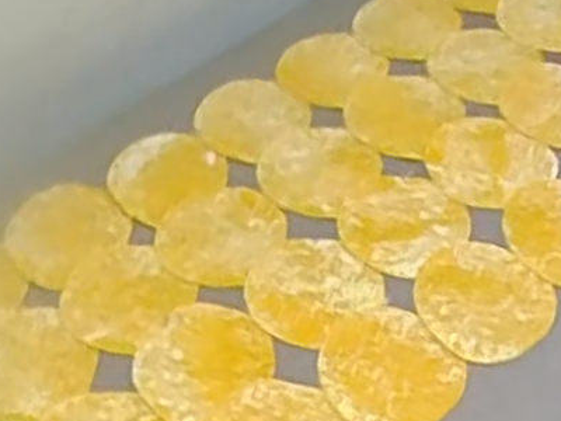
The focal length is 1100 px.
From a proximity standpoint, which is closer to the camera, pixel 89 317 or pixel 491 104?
pixel 89 317

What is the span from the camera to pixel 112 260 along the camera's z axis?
0.71 m

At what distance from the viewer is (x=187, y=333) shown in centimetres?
66.7

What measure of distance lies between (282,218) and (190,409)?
145 mm

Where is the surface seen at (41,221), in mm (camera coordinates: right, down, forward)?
(-155, 6, 729)

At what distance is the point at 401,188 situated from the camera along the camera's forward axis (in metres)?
0.73

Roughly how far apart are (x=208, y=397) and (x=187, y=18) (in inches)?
13.22

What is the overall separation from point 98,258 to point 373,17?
0.30m

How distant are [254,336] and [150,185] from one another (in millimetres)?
145

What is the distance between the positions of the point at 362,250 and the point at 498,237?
86 millimetres

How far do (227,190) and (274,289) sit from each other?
0.09 meters

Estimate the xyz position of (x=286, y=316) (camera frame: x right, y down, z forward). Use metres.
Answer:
(0.004, 0.063, 0.671)

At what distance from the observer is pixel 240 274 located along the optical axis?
69.6 centimetres

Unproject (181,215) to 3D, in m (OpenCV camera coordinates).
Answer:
(-0.065, 0.003, 0.740)

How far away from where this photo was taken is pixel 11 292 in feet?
2.28

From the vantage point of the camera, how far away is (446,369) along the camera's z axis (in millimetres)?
631

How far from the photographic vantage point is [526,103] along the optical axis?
2.497 ft

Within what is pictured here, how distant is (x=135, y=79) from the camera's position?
85.0 centimetres

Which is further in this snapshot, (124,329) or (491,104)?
(491,104)

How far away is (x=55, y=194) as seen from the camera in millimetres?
740
